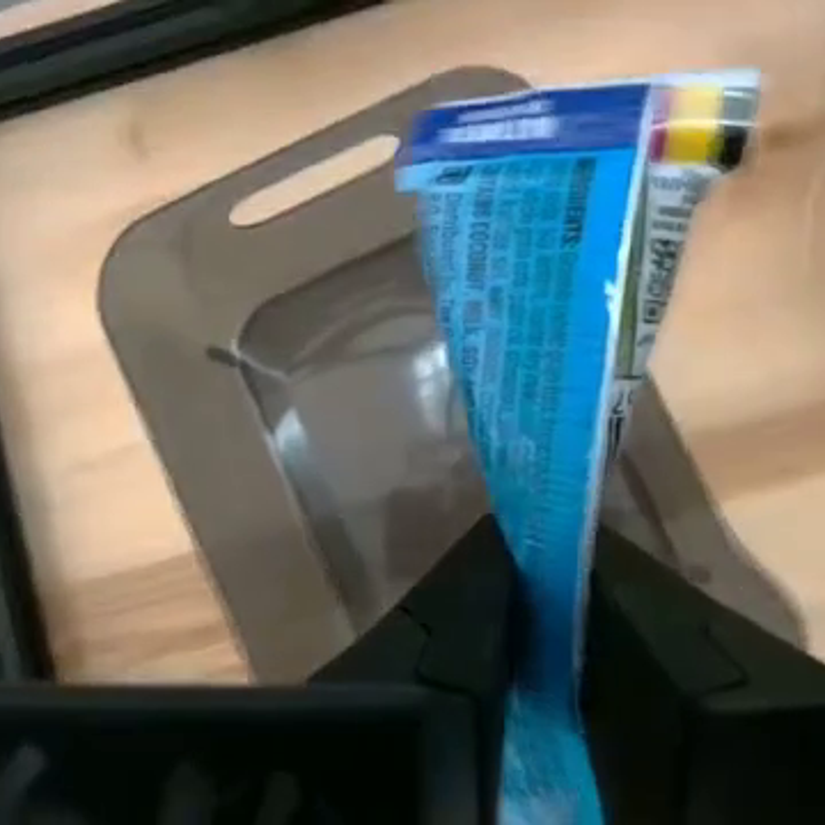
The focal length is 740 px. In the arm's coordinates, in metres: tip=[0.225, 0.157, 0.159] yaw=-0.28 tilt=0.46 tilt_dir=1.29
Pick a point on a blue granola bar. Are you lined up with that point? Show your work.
Blue granola bar: pixel (558, 324)
Where the gripper would land: (502, 520)
Gap right in the image ~ 0.000 m
Gap up in the image ~ 0.026 m
Image right, in the arm's axes = (cos(yaw), sin(yaw)) = (cos(-0.28), sin(-0.28)) = (0.961, -0.276)
Image up, in the arm's axes = (-sin(yaw), cos(yaw)) = (0.276, 0.961)
Move = gap right * image right + gap up * image up = 0.000 * (0.961, -0.276) + 0.026 * (0.276, 0.961) = (0.007, 0.025) m
New position = tip + move = (0.225, 0.157) + (0.007, 0.025) = (0.232, 0.182) m
Length of the move = sqrt(0.007**2 + 0.025**2) = 0.026 m
Lined up (within 0.02 m)? 0.026 >= 0.02, so no
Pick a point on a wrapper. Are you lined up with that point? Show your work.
Wrapper: pixel (541, 551)
Where the gripper would land: (502, 520)
Gap right in the image ~ -0.002 m
Gap up in the image ~ 0.002 m
Image right, in the arm's axes = (cos(yaw), sin(yaw)) = (cos(-0.28), sin(-0.28)) = (0.961, -0.276)
Image up, in the arm's axes = (-sin(yaw), cos(yaw)) = (0.276, 0.961)
Move = gap right * image right + gap up * image up = -0.002 * (0.961, -0.276) + 0.002 * (0.276, 0.961) = (-0.001, 0.002) m
New position = tip + move = (0.225, 0.157) + (-0.001, 0.002) = (0.224, 0.159) m
Length of the move = sqrt((-0.001)**2 + 0.002**2) = 0.002 m
Lined up (within 0.02 m)? 0.002 < 0.02, so yes
